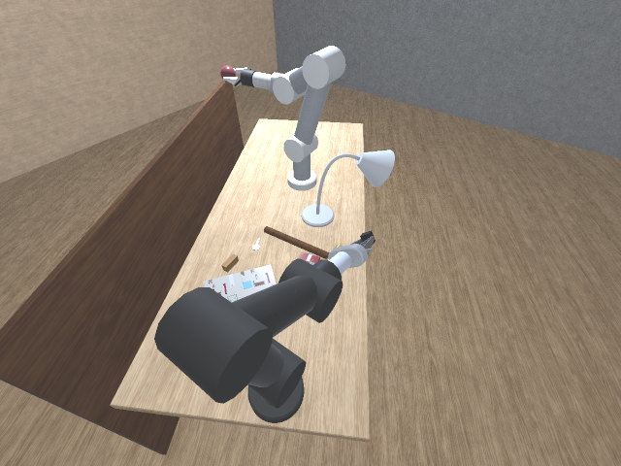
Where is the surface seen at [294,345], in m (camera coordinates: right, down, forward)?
(-0.042, 0.296, 0.786)

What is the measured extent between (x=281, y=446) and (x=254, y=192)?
3.462 ft

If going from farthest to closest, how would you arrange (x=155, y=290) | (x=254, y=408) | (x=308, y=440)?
(x=308, y=440) → (x=155, y=290) → (x=254, y=408)

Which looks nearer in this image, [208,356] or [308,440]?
[208,356]

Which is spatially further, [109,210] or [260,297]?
[109,210]

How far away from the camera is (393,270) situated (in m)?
1.863

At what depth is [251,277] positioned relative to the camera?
914mm

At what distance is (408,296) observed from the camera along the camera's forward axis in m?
1.730

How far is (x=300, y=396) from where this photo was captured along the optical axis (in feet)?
2.192

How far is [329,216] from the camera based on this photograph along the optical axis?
3.647 feet

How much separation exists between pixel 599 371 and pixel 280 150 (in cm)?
187.2

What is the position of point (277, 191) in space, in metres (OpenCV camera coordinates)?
(-0.136, -0.172, 1.245)

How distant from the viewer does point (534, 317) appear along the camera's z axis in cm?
163.2

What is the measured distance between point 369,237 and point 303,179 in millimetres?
513

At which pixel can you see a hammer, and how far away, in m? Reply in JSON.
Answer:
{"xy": [298, 243], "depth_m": 1.009}

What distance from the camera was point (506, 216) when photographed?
220.8 cm

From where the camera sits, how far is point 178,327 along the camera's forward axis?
1.140ft

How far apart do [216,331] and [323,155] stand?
1.215m
